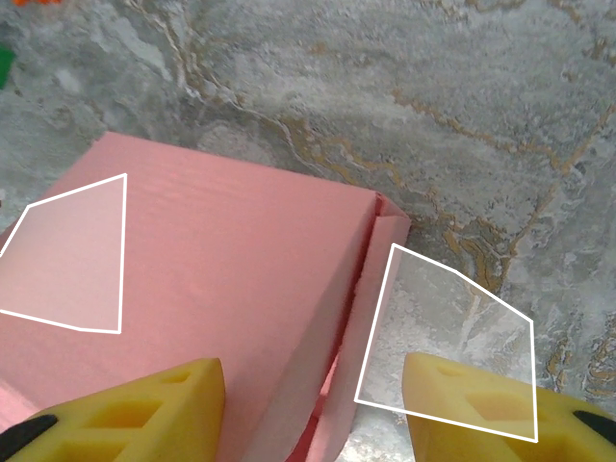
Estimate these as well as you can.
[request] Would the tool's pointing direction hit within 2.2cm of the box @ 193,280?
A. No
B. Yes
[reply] A
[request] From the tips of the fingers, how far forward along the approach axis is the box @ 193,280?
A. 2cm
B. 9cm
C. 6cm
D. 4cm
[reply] D
